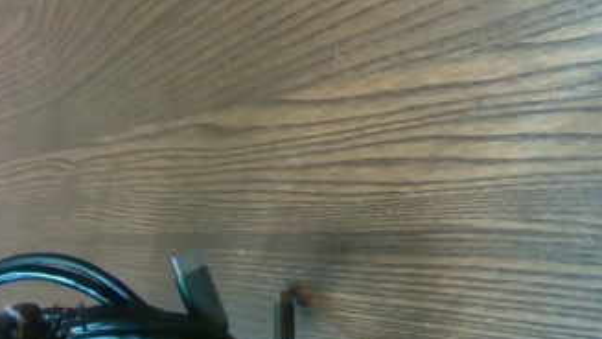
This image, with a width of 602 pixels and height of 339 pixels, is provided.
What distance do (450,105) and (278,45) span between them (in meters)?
0.106

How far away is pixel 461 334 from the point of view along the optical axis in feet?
0.860

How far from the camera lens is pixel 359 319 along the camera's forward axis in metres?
0.304

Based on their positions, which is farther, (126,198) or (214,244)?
(126,198)

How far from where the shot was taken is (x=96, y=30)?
0.441 metres

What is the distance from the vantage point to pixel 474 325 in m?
0.257

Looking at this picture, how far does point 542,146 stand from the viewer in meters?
0.220

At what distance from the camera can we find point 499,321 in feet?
0.811

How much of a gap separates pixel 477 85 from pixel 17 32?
0.446 metres

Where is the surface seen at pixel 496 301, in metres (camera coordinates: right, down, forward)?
(0.082, 0.055, 0.247)

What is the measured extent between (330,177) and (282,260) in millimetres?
64

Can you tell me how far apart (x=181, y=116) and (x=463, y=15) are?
207 mm

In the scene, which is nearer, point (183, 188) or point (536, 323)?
point (536, 323)

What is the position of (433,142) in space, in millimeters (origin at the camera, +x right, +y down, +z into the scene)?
(58, -12, 255)

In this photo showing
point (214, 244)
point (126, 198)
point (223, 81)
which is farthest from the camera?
point (126, 198)

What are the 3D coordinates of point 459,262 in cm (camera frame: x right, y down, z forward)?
(6.9, 4.0, 25.6)

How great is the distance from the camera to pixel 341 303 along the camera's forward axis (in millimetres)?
311

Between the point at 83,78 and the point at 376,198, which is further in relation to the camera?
the point at 83,78

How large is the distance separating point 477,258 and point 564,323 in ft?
0.137

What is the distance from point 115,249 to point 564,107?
0.360 meters

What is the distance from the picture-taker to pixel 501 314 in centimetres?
24.6

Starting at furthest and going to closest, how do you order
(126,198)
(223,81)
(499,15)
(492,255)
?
(126,198) > (223,81) > (492,255) > (499,15)

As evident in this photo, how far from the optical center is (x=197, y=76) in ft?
1.196
